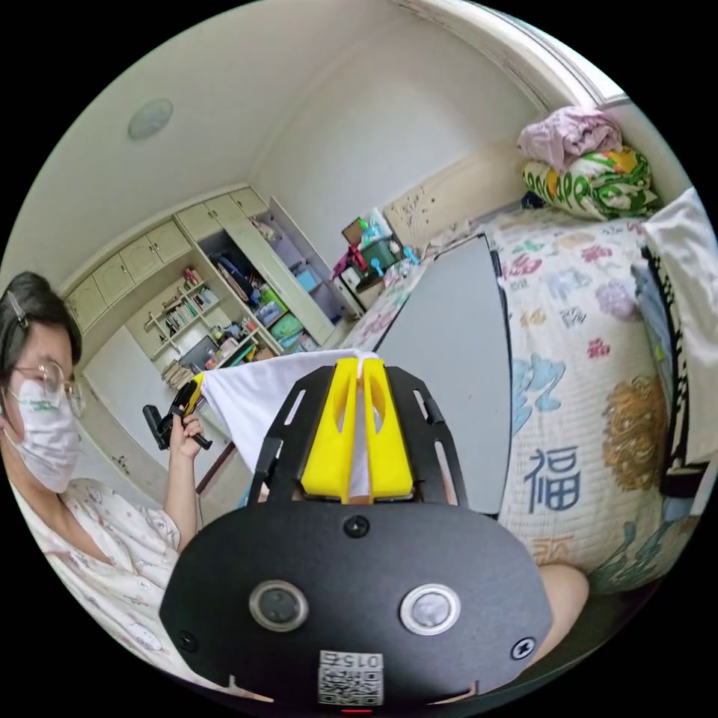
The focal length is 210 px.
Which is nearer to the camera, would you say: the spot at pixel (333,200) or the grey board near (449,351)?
The grey board near (449,351).

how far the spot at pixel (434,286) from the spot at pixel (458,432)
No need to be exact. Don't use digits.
One hundred twenty centimetres.

